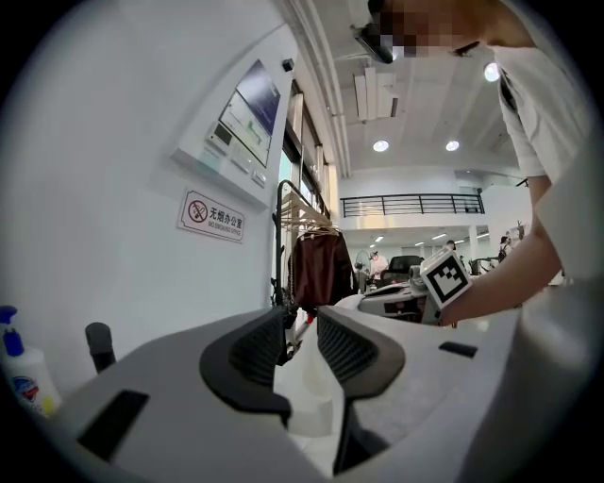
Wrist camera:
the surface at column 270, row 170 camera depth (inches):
26
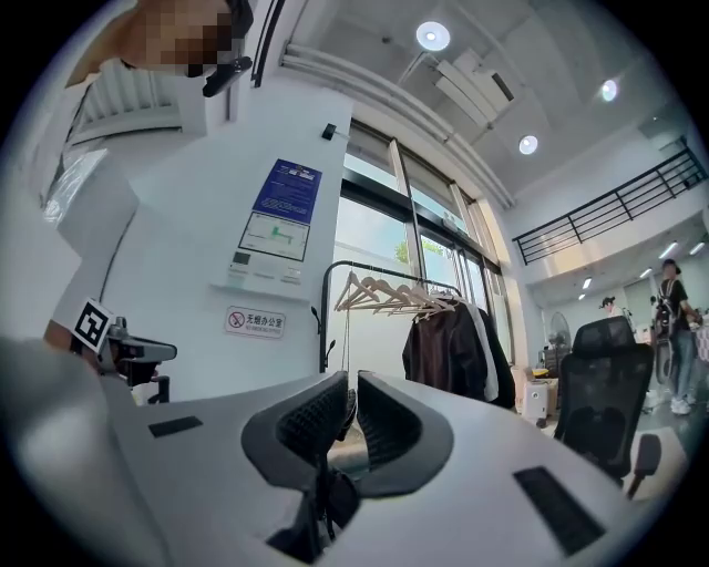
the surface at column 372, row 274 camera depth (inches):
35
